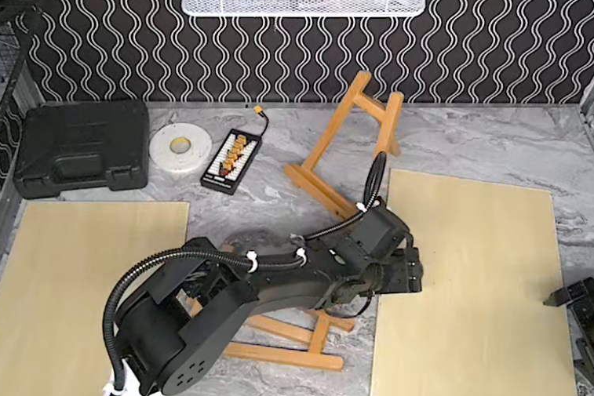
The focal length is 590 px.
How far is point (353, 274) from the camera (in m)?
0.727
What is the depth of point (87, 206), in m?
1.071
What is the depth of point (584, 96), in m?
1.248
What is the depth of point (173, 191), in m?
1.096
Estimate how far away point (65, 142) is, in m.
1.088
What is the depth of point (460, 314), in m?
0.940
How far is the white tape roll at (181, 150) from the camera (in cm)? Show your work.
Physical size ≈ 12.5 cm
Opposite edges: (149, 150), (213, 150)
Size in pixels = 213 − 149 = 64 px
Distance = focal length × physical size ÷ size in pixels = 590 × 12.5 ÷ 64 = 115.2 cm
